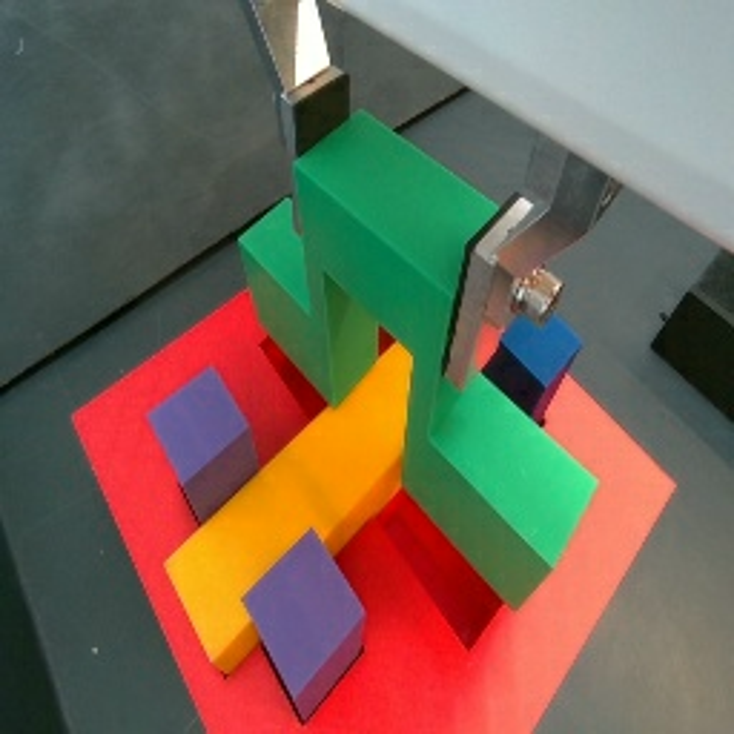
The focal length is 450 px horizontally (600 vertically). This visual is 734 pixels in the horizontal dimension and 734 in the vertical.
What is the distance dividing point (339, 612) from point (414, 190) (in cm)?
10.4

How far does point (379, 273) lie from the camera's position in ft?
0.445

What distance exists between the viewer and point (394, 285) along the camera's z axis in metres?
0.133

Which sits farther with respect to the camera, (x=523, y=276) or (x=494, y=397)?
(x=494, y=397)

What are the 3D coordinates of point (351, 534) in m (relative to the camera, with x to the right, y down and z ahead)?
(-0.003, 0.058, 0.212)

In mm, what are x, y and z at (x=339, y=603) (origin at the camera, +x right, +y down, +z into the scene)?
(-6, 58, 149)

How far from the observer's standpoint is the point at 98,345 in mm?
325

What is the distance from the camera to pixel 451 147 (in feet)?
1.468

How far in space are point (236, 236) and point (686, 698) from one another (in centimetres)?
38.1

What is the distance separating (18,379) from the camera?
0.311m

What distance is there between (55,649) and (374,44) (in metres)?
0.429

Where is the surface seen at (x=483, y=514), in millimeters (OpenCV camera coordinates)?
(44, 39, 159)

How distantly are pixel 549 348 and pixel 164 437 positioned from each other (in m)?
0.165

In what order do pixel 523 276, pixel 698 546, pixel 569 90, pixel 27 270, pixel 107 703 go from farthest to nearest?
pixel 27 270
pixel 698 546
pixel 107 703
pixel 523 276
pixel 569 90

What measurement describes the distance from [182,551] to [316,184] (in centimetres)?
12.3

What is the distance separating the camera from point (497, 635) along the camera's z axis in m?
0.199

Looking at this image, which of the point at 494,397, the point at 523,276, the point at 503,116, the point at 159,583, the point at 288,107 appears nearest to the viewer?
the point at 523,276

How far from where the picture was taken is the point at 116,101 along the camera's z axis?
32.0 cm

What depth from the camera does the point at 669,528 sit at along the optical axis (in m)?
0.280

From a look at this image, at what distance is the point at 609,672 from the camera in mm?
243

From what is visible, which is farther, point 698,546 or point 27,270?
point 27,270

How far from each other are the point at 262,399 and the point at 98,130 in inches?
8.05

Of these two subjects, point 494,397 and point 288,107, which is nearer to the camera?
point 288,107
